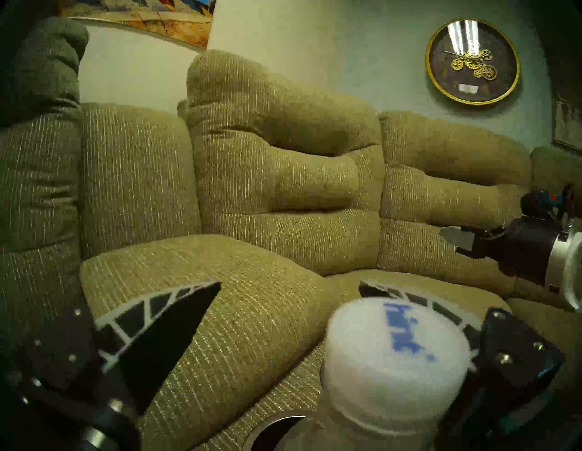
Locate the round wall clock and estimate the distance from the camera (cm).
(472, 61), 99.1 cm
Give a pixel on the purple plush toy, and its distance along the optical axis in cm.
No purple plush toy in this image
